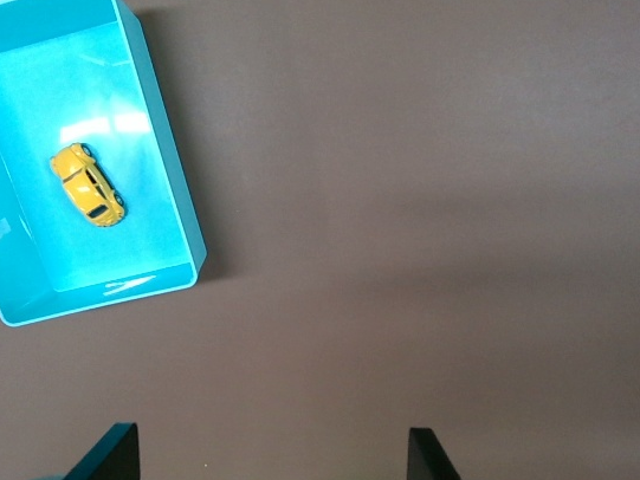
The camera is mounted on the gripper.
Is the yellow beetle car less than 7.4 centimeters wide? Reply YES or NO. Answer: YES.
To get the turquoise bin located at x=30, y=75 to the horizontal middle of the wrist-camera image, which way does it need to be moved sideways? Answer: right
camera fixed. does the yellow beetle car move left or right to get centred horizontally? Answer: right
The turquoise bin located at x=30, y=75 doesn't move. Which direction in the frame, up or down, does the yellow beetle car have to travel to reach it? Answer: up
